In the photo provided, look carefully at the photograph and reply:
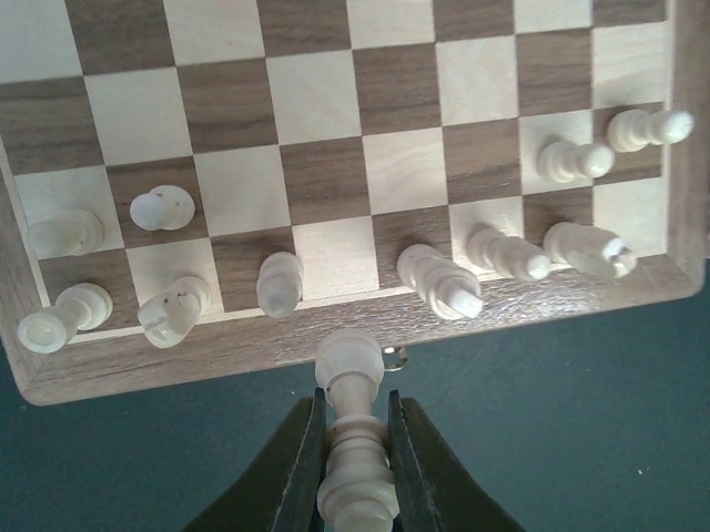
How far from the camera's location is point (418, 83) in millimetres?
159

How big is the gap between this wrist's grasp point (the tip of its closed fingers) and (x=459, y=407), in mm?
135

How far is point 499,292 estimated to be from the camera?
18.0cm

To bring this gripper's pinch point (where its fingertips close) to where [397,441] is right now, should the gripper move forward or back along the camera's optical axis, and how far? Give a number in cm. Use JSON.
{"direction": "back", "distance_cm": 2.5}

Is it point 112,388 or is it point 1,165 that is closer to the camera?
point 1,165

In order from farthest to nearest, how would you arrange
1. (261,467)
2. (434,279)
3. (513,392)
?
(513,392) → (434,279) → (261,467)

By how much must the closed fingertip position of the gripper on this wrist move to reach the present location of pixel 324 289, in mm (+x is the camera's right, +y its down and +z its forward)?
(-13, -25, 75)

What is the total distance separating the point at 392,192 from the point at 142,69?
97mm

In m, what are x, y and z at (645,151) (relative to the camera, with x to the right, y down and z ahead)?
(0.117, -0.048, 0.175)

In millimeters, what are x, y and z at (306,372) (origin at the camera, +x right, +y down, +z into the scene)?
(-23, 48, 202)

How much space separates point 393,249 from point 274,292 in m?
0.060

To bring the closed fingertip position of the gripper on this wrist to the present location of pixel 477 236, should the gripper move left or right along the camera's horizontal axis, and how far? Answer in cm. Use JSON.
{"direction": "right", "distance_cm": 4.7}

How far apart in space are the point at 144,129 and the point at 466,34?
0.393 feet

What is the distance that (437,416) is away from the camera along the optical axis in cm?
21.6

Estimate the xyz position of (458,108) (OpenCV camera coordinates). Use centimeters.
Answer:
(3.8, -6.0, 16.2)

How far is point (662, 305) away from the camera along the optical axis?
0.218 m

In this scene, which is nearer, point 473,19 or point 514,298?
point 473,19

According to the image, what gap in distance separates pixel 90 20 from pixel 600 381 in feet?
0.880

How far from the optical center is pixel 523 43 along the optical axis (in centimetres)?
16.0

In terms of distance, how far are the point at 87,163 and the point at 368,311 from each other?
0.116m

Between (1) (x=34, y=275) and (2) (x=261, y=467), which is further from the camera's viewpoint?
(1) (x=34, y=275)

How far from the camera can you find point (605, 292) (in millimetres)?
186

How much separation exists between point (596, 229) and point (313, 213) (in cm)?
10.2

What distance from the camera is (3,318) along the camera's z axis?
0.518 feet

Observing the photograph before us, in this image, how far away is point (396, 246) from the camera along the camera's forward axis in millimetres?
171

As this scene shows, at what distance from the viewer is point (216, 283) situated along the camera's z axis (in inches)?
6.50

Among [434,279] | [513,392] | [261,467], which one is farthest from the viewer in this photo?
[513,392]
